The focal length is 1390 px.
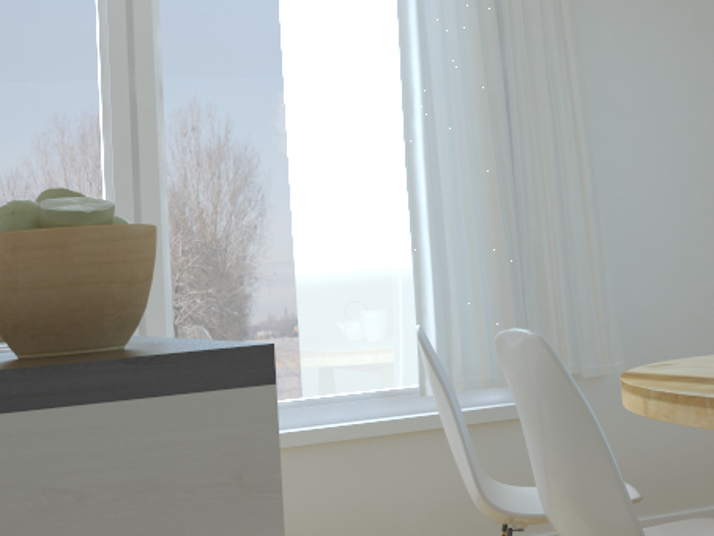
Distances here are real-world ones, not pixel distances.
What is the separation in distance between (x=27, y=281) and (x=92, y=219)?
10 centimetres

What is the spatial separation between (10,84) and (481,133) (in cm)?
165

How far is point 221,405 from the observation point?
1.42 metres

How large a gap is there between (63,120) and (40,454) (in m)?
3.62

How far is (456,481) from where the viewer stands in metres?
5.10

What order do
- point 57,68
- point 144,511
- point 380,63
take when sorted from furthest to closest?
point 380,63
point 57,68
point 144,511

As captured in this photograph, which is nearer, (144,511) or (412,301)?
(144,511)

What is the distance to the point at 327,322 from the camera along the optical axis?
5.09 meters

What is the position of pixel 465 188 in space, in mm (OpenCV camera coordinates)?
(390, -284, 5036)

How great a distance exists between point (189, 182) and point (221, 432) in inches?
142

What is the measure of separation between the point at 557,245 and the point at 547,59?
0.71 m

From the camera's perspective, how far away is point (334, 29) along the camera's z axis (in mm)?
5128

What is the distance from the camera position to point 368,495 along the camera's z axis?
197 inches

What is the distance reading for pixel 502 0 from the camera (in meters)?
5.14

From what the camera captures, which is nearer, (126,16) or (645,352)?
(126,16)

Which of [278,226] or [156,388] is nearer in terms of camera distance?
[156,388]

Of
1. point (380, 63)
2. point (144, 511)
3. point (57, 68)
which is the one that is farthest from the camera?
point (380, 63)

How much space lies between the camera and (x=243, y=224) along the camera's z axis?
501 centimetres

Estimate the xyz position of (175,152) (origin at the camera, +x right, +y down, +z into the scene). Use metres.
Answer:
(-0.63, -0.41, 4.96)

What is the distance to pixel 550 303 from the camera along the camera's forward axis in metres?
5.12

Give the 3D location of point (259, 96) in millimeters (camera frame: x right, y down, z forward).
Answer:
(-352, -614, 5045)

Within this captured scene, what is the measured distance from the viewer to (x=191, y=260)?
496 centimetres

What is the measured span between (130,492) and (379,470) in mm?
3672
